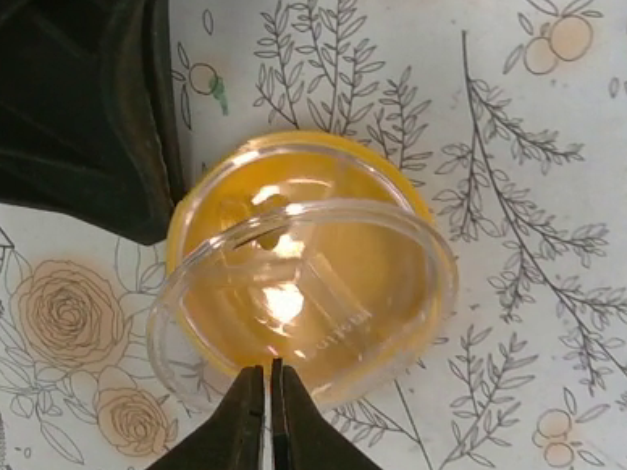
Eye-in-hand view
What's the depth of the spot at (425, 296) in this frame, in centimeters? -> Somewhere near 16.7 centimeters.
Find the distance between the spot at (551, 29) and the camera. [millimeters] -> Maybe 162 millimeters.
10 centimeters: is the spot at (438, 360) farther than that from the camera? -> yes
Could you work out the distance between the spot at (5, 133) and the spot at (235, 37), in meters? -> Looks like 0.070 meters.
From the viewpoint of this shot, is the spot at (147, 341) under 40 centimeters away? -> yes
